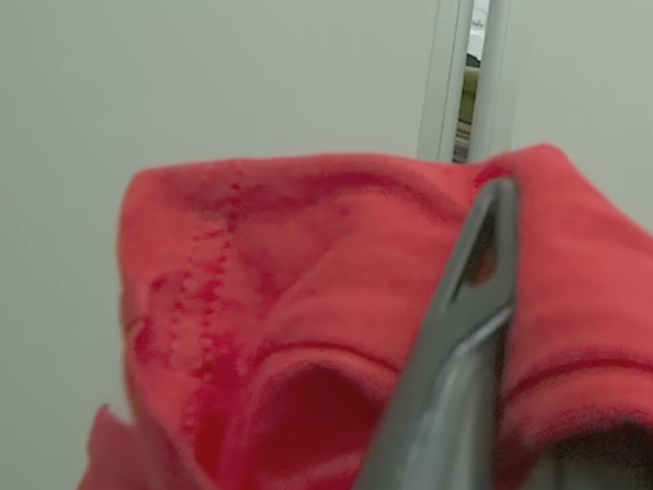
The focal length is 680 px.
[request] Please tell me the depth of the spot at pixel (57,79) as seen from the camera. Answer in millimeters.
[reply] 577mm
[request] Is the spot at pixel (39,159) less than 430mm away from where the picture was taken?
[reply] No
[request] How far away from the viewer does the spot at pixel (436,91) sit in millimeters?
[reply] 580mm
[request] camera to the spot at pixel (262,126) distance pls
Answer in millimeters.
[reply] 582mm
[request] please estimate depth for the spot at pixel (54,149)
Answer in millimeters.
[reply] 583mm
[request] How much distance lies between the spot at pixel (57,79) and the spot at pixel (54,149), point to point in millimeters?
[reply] 53mm
